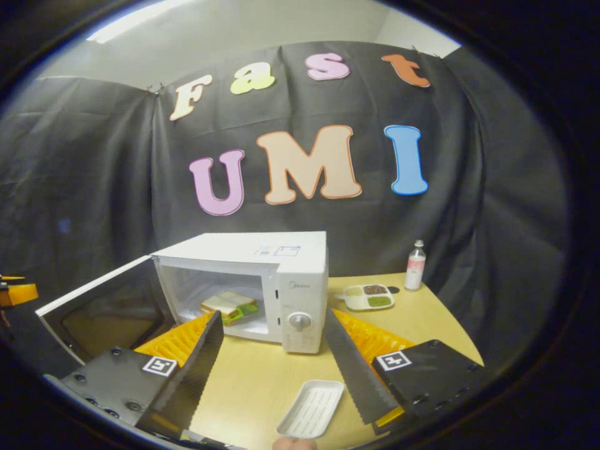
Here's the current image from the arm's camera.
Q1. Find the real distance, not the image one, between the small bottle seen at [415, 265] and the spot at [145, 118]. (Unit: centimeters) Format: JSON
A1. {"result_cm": 149.6}

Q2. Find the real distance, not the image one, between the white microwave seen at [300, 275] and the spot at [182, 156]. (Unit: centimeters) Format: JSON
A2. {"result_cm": 84.1}

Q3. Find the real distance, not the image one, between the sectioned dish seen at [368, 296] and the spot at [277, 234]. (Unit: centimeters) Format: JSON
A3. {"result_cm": 37.1}

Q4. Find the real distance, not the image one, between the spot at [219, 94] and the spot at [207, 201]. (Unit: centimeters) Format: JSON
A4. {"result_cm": 58.9}

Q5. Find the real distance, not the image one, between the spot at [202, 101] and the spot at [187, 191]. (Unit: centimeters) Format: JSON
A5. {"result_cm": 51.6}

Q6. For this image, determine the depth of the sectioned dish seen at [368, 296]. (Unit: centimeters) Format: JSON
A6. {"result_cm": 58.1}

